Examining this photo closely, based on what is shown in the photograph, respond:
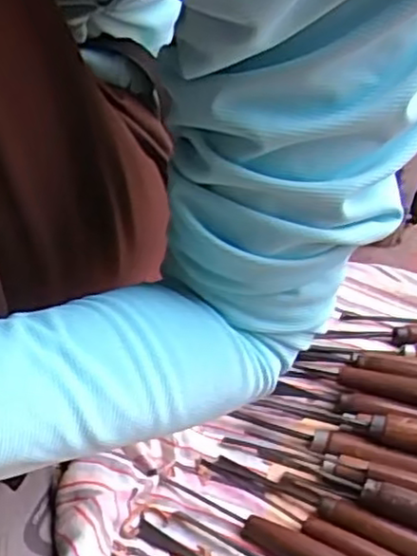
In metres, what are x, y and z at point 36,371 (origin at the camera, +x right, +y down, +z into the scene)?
(-0.056, 0.031, 0.224)

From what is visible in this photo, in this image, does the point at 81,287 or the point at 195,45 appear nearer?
the point at 195,45

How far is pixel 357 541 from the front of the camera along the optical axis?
0.404 m

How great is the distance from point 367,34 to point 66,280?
0.173m

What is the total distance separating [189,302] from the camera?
278 mm

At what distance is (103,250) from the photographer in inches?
13.19

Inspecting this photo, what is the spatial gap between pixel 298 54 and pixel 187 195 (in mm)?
66

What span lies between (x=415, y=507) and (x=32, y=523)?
224 millimetres

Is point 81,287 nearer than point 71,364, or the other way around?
point 71,364

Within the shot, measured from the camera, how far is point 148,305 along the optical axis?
0.884 ft

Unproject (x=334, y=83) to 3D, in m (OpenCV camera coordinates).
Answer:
(0.040, -0.062, 0.229)

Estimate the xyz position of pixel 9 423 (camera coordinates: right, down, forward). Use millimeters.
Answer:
(-62, 46, 214)

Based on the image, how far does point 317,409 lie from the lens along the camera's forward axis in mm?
516

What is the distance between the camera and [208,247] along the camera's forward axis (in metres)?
0.264

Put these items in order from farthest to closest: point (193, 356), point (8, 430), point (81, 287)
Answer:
1. point (81, 287)
2. point (193, 356)
3. point (8, 430)

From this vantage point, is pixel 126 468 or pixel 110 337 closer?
pixel 110 337

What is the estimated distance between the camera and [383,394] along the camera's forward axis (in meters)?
0.507

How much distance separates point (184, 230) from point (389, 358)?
328 mm

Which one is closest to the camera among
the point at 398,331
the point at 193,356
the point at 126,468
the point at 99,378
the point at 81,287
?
the point at 99,378

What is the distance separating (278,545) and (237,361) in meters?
0.179

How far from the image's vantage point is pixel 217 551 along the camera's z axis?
15.78 inches

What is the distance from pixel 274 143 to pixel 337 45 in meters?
0.035

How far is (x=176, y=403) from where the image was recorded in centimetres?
26.2
